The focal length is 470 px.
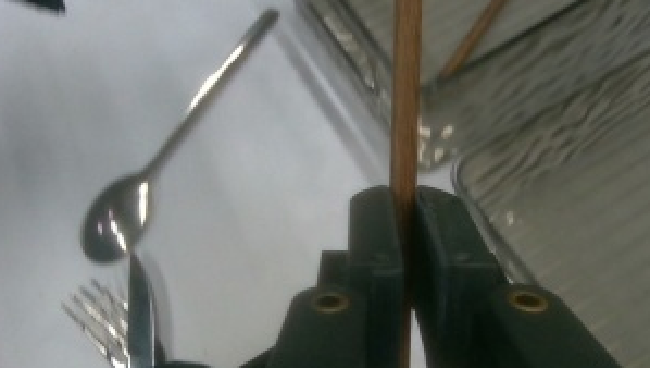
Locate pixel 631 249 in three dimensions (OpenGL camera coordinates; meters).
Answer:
(0.142, -0.030, -0.207)

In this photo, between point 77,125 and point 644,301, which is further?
point 77,125

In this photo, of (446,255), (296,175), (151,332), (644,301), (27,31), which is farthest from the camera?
(27,31)

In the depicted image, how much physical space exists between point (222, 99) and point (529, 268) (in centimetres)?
19.5

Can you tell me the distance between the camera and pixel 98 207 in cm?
27.4

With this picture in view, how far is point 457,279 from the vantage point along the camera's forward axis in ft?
0.224

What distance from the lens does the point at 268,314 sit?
0.231 m

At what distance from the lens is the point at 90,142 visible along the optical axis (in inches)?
11.54

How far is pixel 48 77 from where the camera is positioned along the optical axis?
0.320m

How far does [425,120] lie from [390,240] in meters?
0.129

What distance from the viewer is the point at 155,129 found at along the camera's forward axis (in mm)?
288

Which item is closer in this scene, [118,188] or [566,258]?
[566,258]

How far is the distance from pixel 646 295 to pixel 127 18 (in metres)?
0.345

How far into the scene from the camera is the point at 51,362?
9.57 inches

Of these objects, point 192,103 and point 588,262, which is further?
point 192,103

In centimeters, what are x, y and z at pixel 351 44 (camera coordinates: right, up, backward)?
(1.3, 6.8, -23.3)

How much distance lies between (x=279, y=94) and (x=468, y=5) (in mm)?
126

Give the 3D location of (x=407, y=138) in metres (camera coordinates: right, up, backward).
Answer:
(0.015, 0.008, -0.086)

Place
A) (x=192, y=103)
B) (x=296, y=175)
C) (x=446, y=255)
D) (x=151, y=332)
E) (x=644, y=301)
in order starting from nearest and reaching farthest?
(x=446, y=255) < (x=644, y=301) < (x=151, y=332) < (x=296, y=175) < (x=192, y=103)

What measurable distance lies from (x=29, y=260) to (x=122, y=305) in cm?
6.6

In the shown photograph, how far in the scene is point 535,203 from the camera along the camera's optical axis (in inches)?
8.85

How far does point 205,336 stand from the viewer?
23.3 centimetres

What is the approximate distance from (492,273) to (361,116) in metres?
0.204
